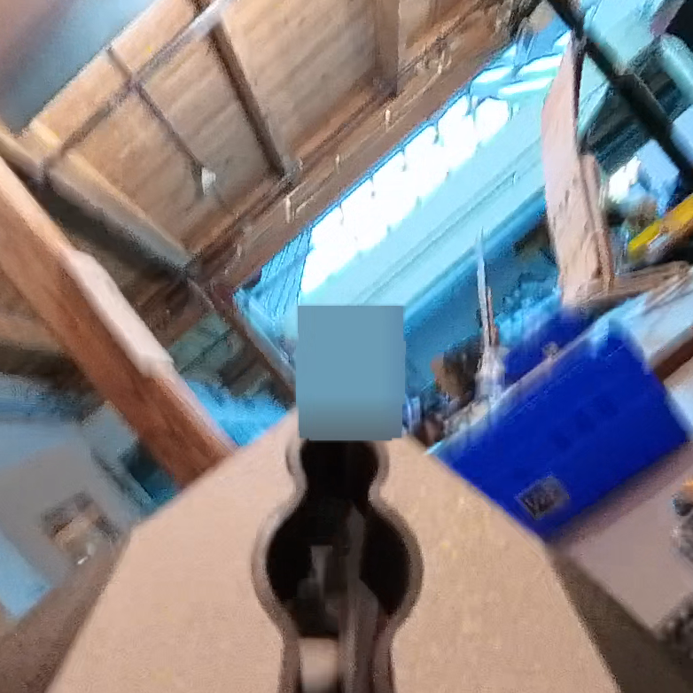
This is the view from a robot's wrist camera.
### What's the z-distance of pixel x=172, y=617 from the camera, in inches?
3.1 in.

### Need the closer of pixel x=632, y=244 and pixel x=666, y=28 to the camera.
Pixel x=666, y=28 is closer.

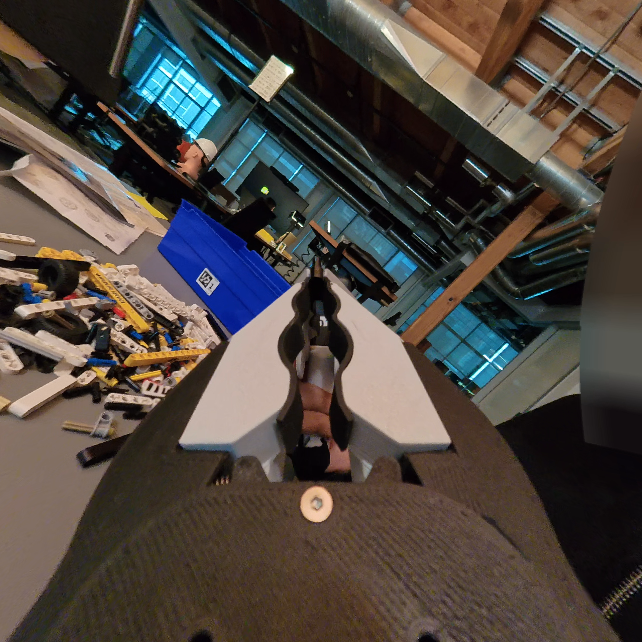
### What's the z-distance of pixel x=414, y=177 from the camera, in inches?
172.6 in.

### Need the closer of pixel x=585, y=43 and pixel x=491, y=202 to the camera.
Pixel x=585, y=43 is closer.

